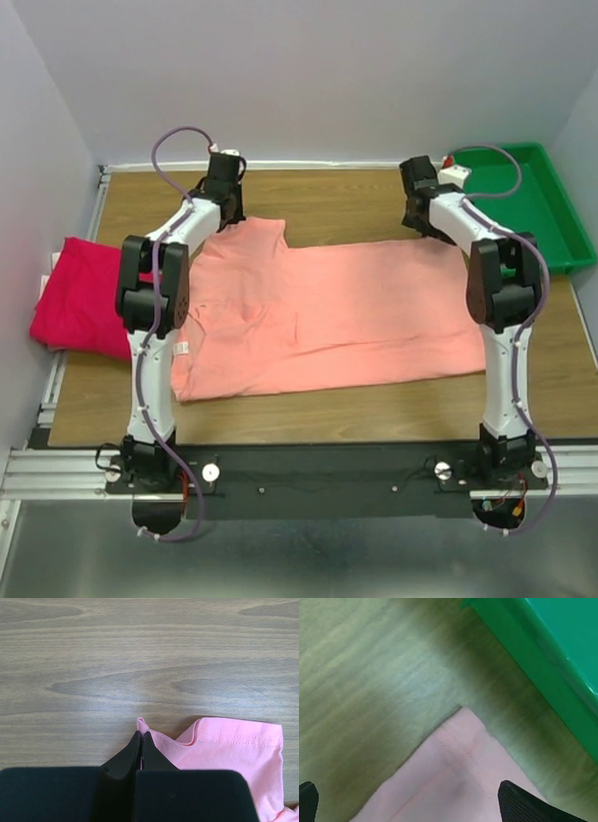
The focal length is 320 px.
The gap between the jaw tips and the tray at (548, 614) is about 0.09 m.
